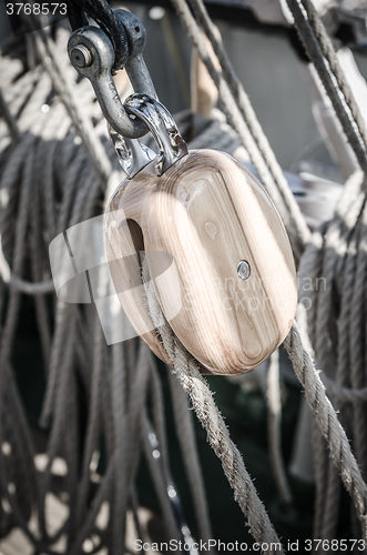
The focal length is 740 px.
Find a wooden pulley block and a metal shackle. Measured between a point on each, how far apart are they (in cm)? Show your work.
Wooden pulley block: pixel (201, 252), depth ≈ 53.7 cm
Metal shackle: pixel (100, 70), depth ≈ 53.1 cm
Offset across the image ≈ 14.8 cm
Depth offset = 53.7 - 53.1 = 0.6 cm
Straight-line distance = √(offset across the image² + depth offset²) = √(14.8² + 0.6²) = 14.8 cm
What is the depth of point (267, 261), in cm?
56.2
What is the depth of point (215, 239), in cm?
54.2
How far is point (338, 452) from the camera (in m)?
0.628
